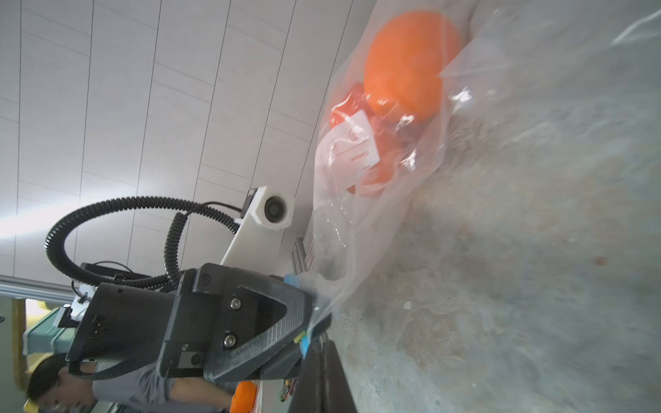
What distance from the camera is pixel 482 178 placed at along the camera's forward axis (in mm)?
157

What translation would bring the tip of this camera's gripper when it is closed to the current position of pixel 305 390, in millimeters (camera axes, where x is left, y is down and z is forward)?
(6, -3, -28)

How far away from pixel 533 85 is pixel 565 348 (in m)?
0.135

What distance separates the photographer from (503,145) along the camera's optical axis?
0.148 m

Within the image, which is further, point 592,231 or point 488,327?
point 488,327

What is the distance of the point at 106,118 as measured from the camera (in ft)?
1.752

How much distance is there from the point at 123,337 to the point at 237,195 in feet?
1.532

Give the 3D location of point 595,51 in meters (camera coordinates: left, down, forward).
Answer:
(-0.135, -0.076, 0.115)

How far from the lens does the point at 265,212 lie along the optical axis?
214 millimetres

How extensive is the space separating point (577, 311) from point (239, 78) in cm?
64.7

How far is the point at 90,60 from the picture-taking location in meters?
0.500

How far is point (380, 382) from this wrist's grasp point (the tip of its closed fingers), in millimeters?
151

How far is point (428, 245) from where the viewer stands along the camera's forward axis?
0.191m

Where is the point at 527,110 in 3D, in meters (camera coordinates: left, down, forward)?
(-0.123, -0.059, 0.139)

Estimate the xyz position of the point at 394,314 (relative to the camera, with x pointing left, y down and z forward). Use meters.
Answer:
(-0.065, 0.085, 0.210)

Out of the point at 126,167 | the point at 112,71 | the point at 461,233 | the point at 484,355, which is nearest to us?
the point at 484,355

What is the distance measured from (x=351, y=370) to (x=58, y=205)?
0.772 meters

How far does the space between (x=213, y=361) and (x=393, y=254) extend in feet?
0.566

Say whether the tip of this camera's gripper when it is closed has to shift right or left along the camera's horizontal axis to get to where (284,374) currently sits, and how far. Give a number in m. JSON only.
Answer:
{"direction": "left", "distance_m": 0.030}

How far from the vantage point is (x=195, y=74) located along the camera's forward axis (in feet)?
1.761

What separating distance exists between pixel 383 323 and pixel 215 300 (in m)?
0.151

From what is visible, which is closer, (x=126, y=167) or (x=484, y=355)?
(x=484, y=355)

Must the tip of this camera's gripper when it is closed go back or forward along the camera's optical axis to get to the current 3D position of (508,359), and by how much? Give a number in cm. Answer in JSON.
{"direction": "forward", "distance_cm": 2.3}

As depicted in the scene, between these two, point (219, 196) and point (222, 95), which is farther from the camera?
point (219, 196)

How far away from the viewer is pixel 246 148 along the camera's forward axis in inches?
23.60

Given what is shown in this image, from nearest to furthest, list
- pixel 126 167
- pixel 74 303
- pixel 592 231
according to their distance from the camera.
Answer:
pixel 592 231 → pixel 74 303 → pixel 126 167

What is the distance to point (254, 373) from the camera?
0.168 m
